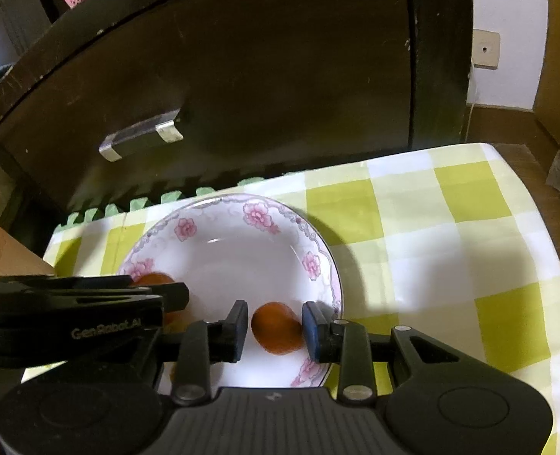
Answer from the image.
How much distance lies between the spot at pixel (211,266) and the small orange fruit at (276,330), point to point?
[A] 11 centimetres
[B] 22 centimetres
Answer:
[A]
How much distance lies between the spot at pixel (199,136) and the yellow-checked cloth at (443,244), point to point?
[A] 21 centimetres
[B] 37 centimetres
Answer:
[A]
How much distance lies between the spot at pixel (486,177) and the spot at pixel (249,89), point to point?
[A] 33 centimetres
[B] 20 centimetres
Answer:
[B]
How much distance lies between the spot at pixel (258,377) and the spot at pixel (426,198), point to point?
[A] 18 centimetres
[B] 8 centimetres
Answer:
[A]
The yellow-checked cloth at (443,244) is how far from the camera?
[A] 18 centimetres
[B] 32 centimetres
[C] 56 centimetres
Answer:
[A]
